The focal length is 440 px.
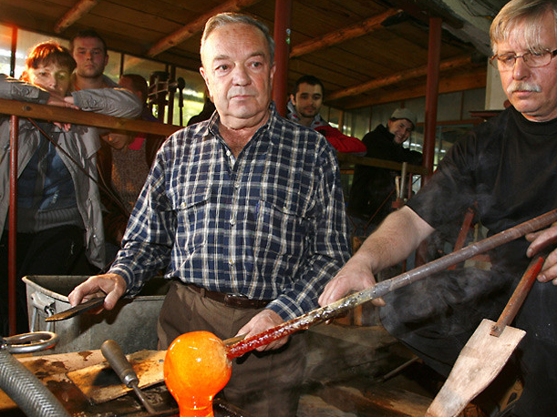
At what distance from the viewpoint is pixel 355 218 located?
5.92 meters

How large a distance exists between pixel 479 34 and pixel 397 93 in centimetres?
489

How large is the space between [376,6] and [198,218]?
616 centimetres

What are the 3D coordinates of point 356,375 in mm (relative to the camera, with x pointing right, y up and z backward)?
(686, -1462, -3869)

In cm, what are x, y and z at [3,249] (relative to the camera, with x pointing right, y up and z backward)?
(-190, -28, -312)

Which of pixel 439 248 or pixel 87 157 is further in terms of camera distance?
pixel 439 248

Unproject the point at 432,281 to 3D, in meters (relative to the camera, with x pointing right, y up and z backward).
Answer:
(0.96, -0.46, -2.75)

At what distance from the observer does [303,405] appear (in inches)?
132

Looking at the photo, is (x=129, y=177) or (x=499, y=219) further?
(x=129, y=177)

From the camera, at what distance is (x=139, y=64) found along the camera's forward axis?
9.14 metres

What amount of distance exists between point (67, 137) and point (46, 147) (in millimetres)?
156

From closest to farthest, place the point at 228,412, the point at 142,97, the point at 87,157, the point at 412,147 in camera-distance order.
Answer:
the point at 228,412 → the point at 87,157 → the point at 142,97 → the point at 412,147

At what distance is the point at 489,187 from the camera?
7.88 feet

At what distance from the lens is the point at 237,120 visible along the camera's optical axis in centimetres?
232

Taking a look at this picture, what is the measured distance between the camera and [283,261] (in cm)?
223

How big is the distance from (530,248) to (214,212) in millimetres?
1419

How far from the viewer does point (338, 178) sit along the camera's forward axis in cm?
237

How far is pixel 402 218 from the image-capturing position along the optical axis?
235 centimetres

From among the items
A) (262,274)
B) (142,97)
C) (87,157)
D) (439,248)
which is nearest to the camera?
(262,274)

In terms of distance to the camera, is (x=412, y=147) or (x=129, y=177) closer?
(x=129, y=177)

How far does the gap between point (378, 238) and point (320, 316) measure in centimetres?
86

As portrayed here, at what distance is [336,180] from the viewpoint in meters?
2.34

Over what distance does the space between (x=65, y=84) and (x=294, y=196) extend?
2.23m
